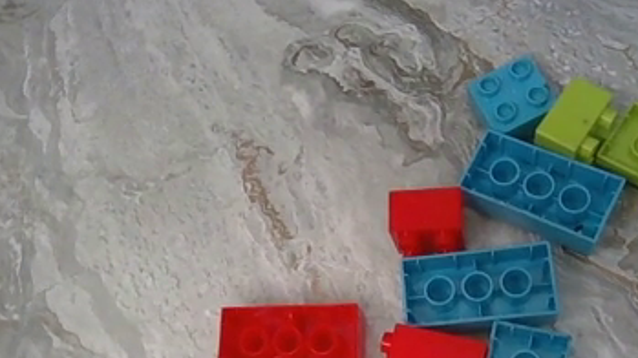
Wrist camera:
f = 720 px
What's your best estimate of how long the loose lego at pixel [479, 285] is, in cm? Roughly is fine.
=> 7 centimeters
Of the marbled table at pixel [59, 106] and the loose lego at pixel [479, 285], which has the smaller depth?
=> the loose lego
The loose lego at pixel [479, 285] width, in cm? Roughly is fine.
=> 4 centimeters
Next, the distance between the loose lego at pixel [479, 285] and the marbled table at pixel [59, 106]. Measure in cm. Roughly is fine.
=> 27 centimeters
